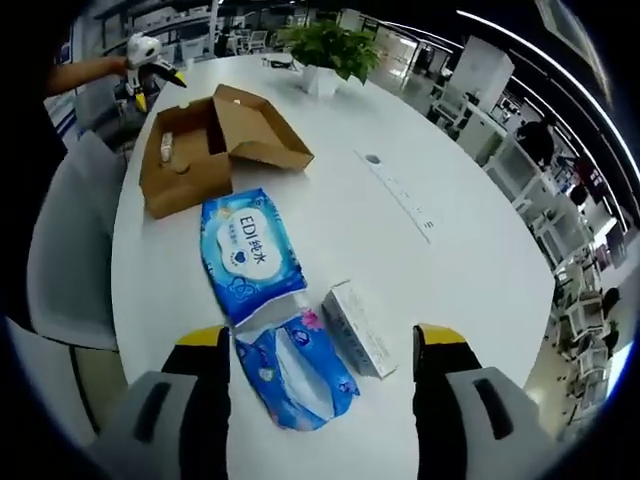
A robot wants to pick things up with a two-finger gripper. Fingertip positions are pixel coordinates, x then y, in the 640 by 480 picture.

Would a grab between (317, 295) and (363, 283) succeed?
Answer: No

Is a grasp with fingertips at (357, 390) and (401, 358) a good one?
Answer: No

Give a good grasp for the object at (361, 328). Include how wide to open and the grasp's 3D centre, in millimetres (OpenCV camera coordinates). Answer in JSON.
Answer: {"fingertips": [[331, 344], [377, 318]], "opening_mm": 68, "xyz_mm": [41, 113, 231]}

